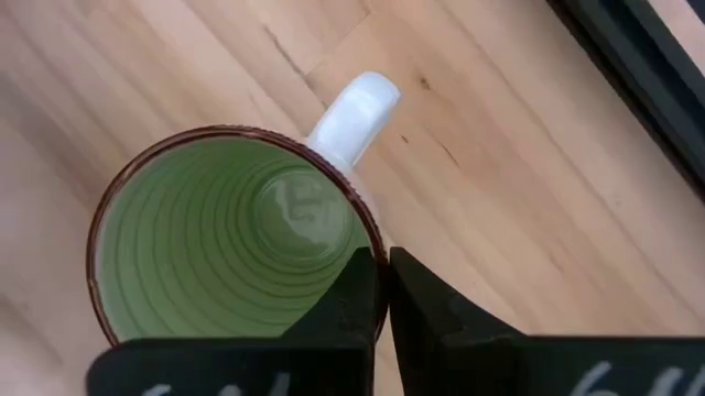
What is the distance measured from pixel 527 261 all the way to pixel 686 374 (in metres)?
0.183

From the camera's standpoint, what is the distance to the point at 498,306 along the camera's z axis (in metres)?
0.212

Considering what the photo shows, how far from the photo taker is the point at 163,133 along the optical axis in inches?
8.80

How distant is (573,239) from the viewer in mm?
198

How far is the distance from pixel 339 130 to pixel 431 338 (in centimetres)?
7.8

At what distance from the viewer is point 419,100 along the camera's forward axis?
0.200m

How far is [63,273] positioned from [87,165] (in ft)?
0.290

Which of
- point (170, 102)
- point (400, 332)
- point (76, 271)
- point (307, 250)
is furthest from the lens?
point (76, 271)

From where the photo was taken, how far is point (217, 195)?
138mm

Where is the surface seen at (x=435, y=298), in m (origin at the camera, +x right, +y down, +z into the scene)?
(0.017, 0.020, 0.072)

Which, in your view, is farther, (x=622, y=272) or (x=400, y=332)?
(x=622, y=272)

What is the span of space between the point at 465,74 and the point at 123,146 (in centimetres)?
21.5

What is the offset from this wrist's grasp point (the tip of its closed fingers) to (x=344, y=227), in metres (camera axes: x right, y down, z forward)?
(-0.013, -0.007, 0.045)

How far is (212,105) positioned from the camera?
21.5cm

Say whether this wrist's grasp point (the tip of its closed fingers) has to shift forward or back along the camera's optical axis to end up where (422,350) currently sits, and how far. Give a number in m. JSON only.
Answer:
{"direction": "back", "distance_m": 0.039}

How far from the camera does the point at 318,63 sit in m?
0.204

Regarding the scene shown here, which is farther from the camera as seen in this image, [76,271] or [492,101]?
[76,271]

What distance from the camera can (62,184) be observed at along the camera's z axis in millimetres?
245

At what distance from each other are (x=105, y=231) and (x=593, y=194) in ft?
0.734

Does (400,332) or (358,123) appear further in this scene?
(358,123)

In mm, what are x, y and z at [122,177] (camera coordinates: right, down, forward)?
(-66, -7, 103)

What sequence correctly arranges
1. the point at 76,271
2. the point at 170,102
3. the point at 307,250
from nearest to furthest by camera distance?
the point at 307,250 < the point at 170,102 < the point at 76,271

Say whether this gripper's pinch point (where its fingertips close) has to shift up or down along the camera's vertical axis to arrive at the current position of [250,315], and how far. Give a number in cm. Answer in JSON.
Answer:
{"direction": "down", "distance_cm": 2.5}

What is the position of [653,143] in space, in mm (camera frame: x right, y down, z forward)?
(157, -30, 183)

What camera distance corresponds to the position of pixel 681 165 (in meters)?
0.179

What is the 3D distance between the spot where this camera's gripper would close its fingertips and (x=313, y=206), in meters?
0.056
